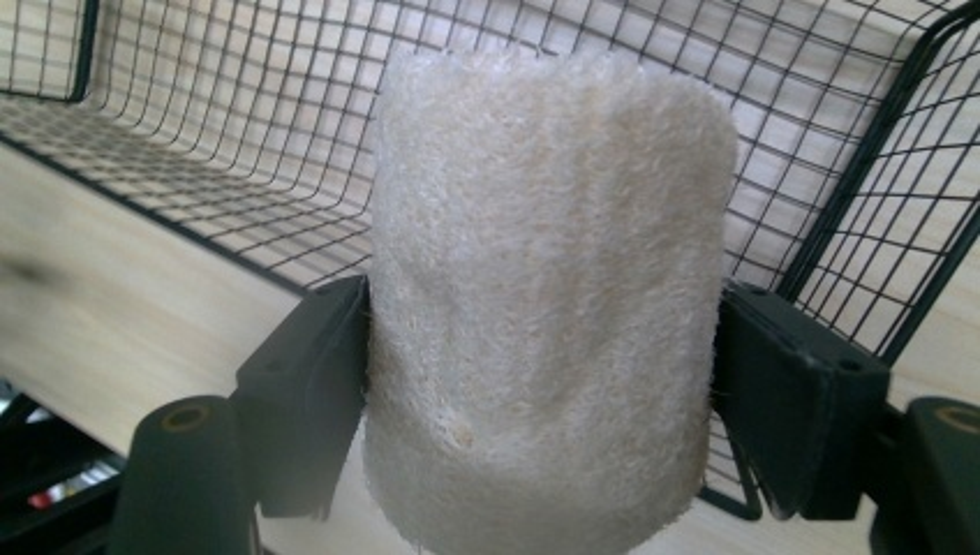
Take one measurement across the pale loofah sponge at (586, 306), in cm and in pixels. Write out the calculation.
Physical size: about 5.6 cm
Opposite edges: (370, 300), (714, 311)
Size in pixels = sqrt((714 - 370)^2 + (311 - 300)^2) = 344 px
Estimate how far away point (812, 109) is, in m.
0.17
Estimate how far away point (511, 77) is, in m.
0.06
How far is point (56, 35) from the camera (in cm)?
27.7
